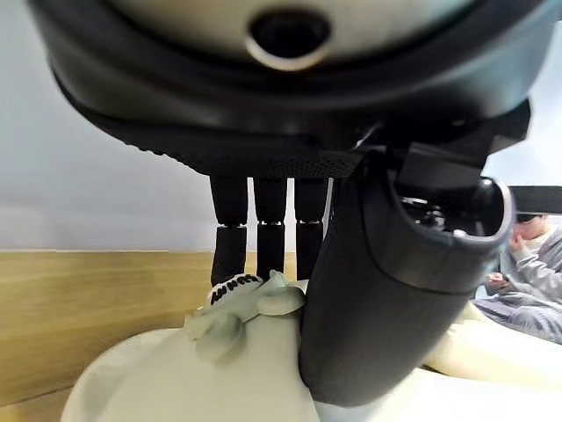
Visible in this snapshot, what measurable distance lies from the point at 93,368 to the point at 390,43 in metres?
0.160

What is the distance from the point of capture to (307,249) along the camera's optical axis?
152mm

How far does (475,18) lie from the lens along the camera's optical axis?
0.040 metres

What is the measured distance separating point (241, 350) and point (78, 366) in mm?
119

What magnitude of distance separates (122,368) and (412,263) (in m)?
0.130

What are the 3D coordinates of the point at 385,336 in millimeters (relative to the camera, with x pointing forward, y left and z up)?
(68, -23, -29)

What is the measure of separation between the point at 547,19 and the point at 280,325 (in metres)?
0.095

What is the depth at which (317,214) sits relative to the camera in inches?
5.93

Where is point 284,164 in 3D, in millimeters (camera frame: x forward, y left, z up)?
(73, 3, 15)

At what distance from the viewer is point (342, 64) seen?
0.145 feet

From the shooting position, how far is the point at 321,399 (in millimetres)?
87

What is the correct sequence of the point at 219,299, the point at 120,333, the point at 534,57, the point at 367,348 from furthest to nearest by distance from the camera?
1. the point at 120,333
2. the point at 219,299
3. the point at 367,348
4. the point at 534,57

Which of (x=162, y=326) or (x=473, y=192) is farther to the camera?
(x=162, y=326)

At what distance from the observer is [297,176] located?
8.2cm

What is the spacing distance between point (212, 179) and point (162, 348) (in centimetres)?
7.8

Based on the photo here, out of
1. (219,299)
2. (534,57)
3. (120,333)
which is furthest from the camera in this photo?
(120,333)

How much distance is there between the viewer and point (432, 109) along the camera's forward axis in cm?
4.9

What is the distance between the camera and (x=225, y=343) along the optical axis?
0.091m

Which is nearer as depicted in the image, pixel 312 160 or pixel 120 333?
pixel 312 160

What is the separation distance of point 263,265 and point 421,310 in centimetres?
10.9

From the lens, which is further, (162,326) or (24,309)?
(162,326)

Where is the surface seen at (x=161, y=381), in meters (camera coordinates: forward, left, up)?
(0.097, 0.048, -0.058)

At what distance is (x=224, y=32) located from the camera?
0.043 meters
